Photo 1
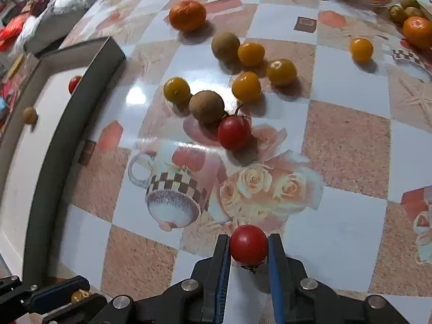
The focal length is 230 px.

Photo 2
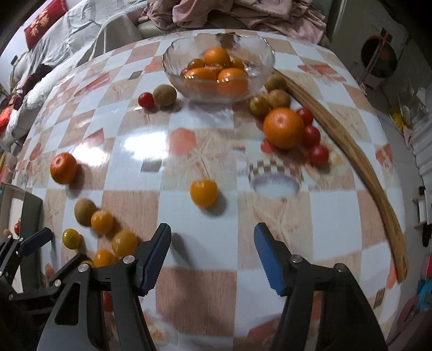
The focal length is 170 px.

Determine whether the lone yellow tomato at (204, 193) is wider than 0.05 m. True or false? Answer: False.
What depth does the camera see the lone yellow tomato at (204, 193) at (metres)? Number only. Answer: 0.118
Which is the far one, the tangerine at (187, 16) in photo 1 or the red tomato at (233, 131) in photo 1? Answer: tangerine
